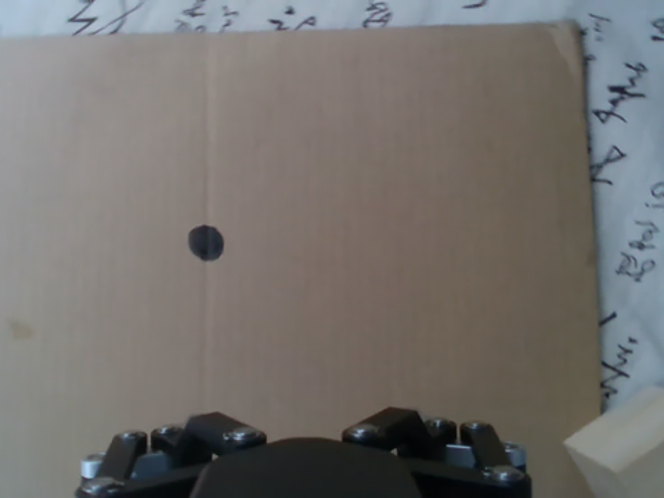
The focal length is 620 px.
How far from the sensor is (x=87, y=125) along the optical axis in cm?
38.1

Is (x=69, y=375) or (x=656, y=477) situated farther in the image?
(x=69, y=375)

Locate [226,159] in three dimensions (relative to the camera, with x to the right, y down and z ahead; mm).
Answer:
(-64, -54, 377)

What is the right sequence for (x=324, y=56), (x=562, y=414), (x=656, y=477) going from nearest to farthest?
(x=656, y=477) → (x=562, y=414) → (x=324, y=56)

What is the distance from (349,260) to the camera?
0.369 m

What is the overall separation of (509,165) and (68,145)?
0.877 ft

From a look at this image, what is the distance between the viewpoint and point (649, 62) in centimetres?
38.2

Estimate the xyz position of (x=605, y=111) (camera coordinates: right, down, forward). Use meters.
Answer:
(0.163, -0.082, 0.380)

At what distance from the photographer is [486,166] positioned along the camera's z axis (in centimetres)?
37.3

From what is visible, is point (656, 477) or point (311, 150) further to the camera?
point (311, 150)

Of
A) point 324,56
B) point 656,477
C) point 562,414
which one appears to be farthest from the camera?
point 324,56

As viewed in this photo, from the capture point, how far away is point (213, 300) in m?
0.368

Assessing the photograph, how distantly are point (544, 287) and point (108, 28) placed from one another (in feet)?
1.020

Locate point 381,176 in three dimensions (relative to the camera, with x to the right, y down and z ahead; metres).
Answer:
(0.029, -0.043, 0.374)

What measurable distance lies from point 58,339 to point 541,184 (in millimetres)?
300

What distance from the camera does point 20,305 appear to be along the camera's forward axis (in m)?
0.371

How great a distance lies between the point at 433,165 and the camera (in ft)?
1.226

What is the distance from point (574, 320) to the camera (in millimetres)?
364

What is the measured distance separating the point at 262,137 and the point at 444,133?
11.0cm

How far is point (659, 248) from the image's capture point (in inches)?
14.58

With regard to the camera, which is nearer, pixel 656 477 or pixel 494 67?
pixel 656 477

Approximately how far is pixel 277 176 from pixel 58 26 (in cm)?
17.3

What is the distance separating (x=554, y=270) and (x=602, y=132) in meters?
0.089
